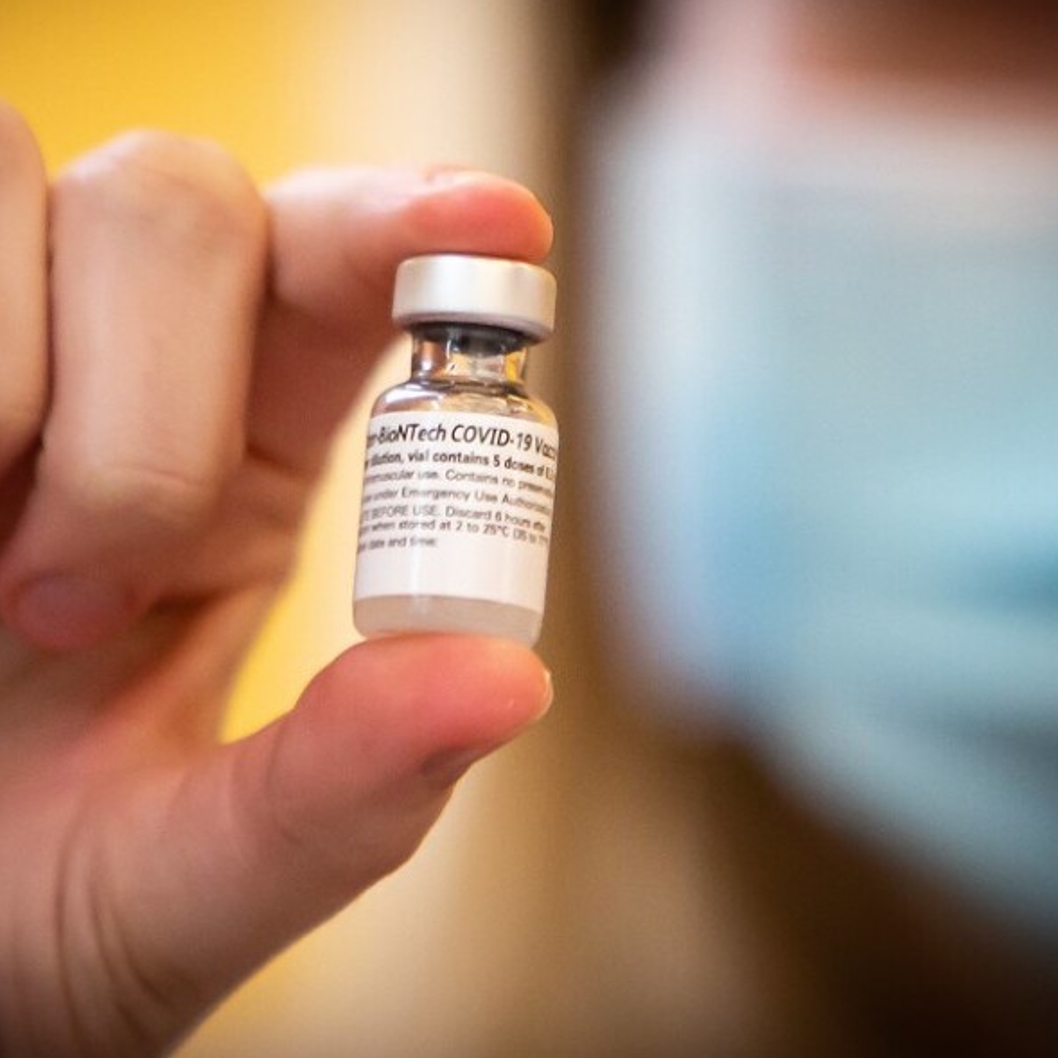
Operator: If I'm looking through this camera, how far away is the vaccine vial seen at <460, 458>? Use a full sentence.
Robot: From where the picture was taken, the vaccine vial seen at <460, 458> is about 0.140 metres away.
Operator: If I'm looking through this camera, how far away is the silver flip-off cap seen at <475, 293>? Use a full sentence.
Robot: From where the picture was taken, the silver flip-off cap seen at <475, 293> is about 0.146 metres away.
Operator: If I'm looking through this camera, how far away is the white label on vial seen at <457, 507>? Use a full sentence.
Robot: From where the picture was taken, the white label on vial seen at <457, 507> is about 0.140 metres away.
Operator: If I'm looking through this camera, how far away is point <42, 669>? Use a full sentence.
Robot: From where the picture was taken, point <42, 669> is about 0.178 metres away.
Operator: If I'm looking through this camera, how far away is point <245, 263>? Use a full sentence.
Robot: From where the picture was taken, point <245, 263> is about 0.162 metres away.
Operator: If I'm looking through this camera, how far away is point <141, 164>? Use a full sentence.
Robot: From where the picture was taken, point <141, 164> is about 0.161 metres away.
